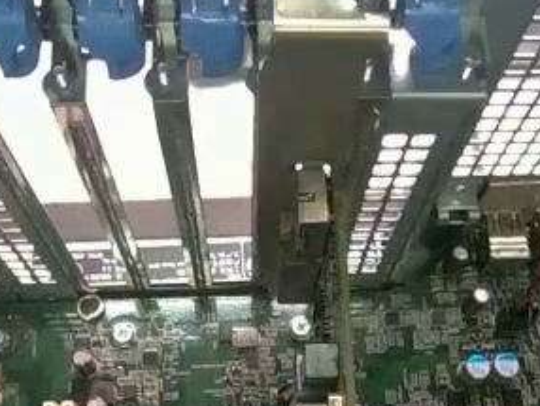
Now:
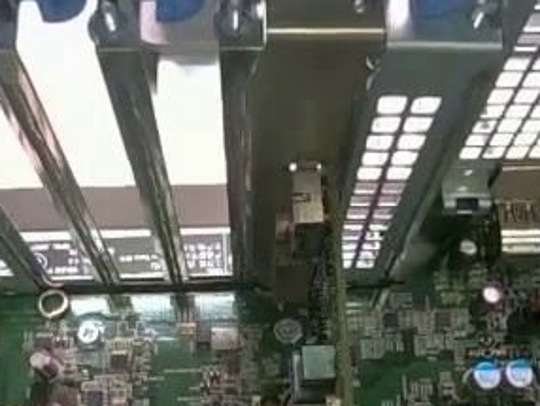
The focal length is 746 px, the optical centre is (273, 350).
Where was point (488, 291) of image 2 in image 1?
[478, 292]
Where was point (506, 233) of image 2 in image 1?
[494, 240]
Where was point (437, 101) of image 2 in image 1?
[432, 137]
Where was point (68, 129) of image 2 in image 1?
[120, 161]
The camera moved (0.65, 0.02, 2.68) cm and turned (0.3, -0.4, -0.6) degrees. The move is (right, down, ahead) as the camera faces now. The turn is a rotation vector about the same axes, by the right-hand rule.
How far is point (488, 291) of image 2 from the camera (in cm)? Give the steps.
Same point in image 1: (478, 292)
Lens distortion: small
Without the rotation = (478, 292) rotated by (-0.3, 0.4, 0.6) degrees = (484, 298)
Shift in y = 298 − 291 = 7 px, too small to triangulate
Depth by eye ≈ 21.4 cm
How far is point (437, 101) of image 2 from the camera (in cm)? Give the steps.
Same point in image 1: (432, 137)
Lens distortion: small
Without the rotation = (432, 137) rotated by (-0.3, 0.4, 0.6) degrees = (439, 143)
Shift in y = 143 − 101 = 42 px
Pixels from centre = 143 − 350 = -207 px
Depth = (focal length × move down − pixels from centre × move ahead) ÷ shift = (746 × 0.02 − (-207) × 2.68) ÷ 42 = (14.92 − (-554.76)) ÷ 42 = 569.68 ÷ 42 = 13.6 cm
